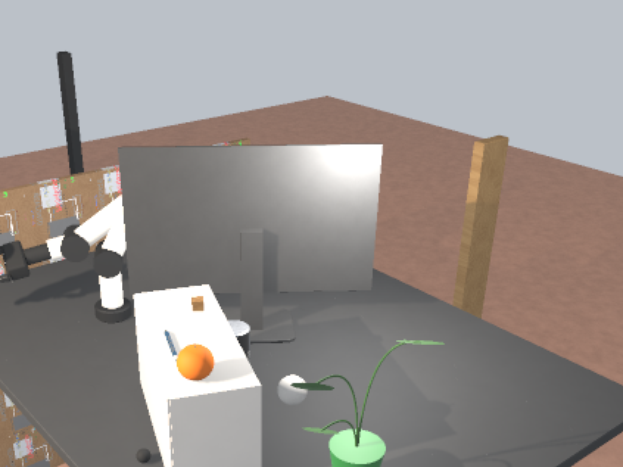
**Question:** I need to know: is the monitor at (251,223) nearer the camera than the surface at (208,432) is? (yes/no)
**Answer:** no

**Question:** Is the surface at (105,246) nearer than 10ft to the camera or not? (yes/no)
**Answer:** yes

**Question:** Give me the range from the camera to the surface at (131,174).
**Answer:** 6.1ft

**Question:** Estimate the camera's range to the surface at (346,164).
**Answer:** 6.3ft

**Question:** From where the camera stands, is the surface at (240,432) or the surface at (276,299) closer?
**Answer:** the surface at (240,432)

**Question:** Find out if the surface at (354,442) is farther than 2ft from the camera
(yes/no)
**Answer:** yes

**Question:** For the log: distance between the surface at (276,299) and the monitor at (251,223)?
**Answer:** 1.1ft

